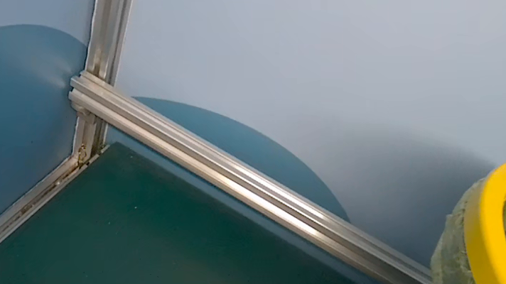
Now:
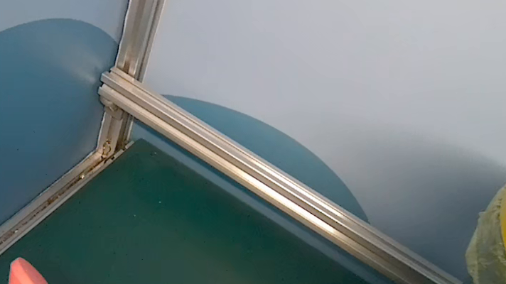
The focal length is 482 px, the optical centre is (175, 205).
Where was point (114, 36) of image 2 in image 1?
[82, 39]
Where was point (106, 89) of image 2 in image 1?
[76, 94]
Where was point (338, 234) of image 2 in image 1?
[319, 235]
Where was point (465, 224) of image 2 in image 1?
[446, 220]
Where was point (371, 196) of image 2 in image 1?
[352, 195]
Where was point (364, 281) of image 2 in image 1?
[348, 280]
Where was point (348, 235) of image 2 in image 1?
[329, 236]
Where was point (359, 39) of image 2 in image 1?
[329, 34]
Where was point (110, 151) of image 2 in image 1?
[86, 156]
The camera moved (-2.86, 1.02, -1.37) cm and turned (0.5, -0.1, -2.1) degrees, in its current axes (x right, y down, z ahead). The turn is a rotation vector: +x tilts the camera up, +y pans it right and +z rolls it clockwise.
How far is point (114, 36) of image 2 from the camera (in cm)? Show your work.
Same point in image 1: (82, 39)
Lens distortion: small, but non-square pixels can throw off triangulation
Estimated depth ≈ 58.3 cm
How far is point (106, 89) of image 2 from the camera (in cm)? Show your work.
Same point in image 1: (76, 94)
Lens distortion: small, but non-square pixels can throw off triangulation
Estimated depth ≈ 61.0 cm
